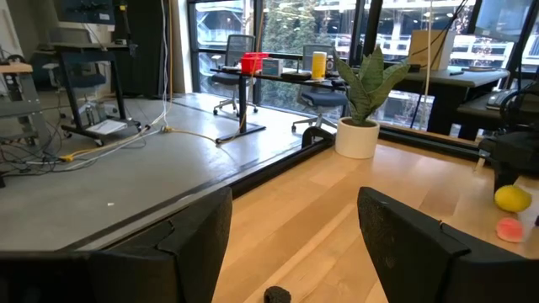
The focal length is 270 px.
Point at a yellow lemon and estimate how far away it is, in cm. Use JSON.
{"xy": [511, 198], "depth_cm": 43.8}
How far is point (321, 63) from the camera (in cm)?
212.8
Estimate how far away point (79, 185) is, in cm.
196.5
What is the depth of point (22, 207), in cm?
170.8
